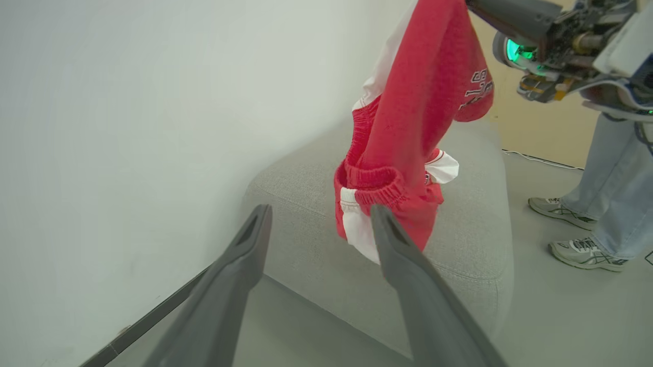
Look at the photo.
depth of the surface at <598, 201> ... 35 inches
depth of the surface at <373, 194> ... 7 inches
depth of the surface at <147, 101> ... 15 inches
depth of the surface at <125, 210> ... 16 inches
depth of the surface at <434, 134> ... 8 inches
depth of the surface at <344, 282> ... 17 inches
